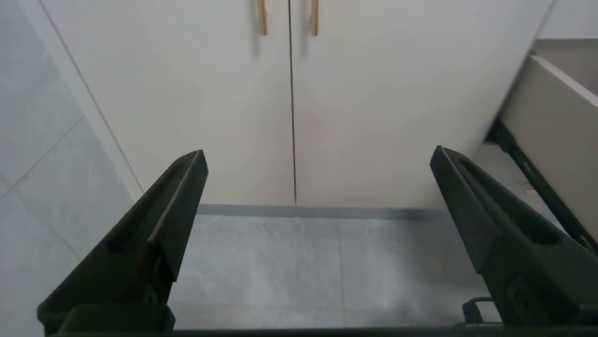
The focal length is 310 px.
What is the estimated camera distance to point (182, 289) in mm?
808

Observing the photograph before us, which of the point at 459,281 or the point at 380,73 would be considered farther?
the point at 459,281

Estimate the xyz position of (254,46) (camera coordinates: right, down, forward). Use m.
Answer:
(-0.077, -0.223, 0.535)

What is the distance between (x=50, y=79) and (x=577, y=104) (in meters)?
0.881

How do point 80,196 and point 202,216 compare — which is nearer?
point 80,196

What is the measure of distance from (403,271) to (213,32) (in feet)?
2.438

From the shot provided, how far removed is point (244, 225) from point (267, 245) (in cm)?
10.4

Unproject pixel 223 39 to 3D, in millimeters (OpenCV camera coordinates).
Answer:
(-129, -231, 526)

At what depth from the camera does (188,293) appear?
31.62 inches

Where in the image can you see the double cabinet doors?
(294, 94)

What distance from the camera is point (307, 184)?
2.596 ft

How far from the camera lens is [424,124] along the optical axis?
2.117 feet

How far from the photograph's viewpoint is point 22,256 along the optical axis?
51.1 centimetres

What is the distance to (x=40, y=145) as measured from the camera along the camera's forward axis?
537 millimetres

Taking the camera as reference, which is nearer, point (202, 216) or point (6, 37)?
point (6, 37)

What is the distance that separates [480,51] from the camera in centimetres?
53.0

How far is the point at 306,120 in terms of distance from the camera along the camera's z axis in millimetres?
646

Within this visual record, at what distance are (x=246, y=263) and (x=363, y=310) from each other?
340mm
